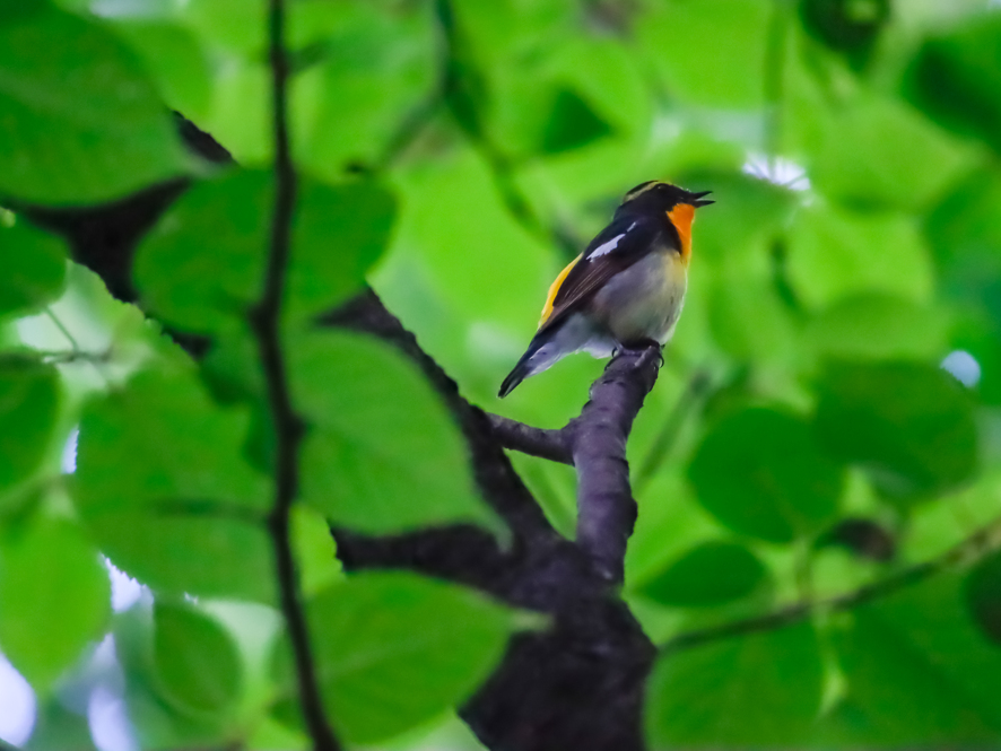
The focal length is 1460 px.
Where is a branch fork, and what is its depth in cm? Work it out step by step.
Position in the image: (597, 454)
Edges: (603, 576), (619, 350)
Apparent size = sqrt((619 - 603)^2 + (576 - 350)^2) = 227 px
Physical size: about 11.4 cm
Depth = focal length * physical size / apparent size = 1460 * 11.4 / 227 = 73.3 cm
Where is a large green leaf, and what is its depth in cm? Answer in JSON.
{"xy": [52, 111], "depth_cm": 47.9}
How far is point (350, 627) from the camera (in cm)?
47.7
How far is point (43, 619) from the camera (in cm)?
60.9
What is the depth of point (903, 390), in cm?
49.4
